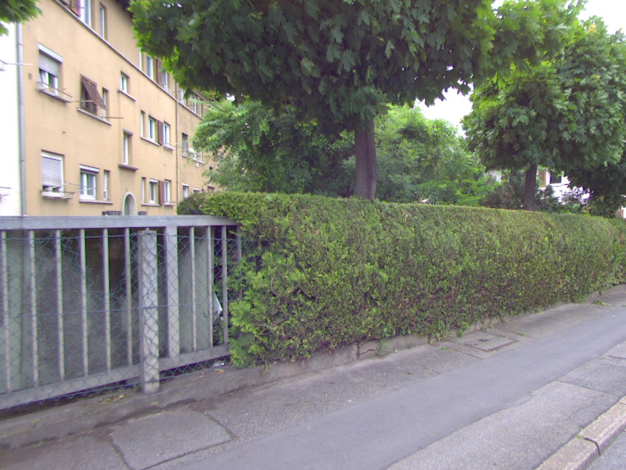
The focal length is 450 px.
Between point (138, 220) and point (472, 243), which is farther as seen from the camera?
point (472, 243)

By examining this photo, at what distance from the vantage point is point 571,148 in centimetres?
708

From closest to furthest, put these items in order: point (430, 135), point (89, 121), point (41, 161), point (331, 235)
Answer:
point (331, 235), point (430, 135), point (41, 161), point (89, 121)

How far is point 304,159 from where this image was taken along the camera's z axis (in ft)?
42.1

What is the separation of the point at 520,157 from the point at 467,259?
2.80m

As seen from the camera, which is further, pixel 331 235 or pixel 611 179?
pixel 611 179

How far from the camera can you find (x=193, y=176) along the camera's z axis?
28.9m

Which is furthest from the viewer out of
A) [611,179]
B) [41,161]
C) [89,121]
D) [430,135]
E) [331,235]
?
[89,121]

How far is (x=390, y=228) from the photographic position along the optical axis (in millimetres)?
4646

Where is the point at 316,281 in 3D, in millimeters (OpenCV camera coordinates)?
(35, 386, 3906)

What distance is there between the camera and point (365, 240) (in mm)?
4333

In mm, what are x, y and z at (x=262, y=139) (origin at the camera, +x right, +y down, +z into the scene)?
(-1435, -2659, 12946)

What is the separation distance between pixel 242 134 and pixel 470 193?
7302mm

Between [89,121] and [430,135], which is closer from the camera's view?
[430,135]

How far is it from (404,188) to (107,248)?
30.3 ft

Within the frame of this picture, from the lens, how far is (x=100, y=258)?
318 centimetres

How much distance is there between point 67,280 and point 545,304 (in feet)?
23.0

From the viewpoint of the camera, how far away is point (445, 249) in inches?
203

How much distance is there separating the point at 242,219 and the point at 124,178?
16998 mm

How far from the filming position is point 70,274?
121 inches

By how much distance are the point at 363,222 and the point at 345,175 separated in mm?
9021

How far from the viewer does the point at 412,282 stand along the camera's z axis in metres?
4.80

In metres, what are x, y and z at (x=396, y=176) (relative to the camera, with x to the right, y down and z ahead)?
(2.19, -1.46, 11.44)
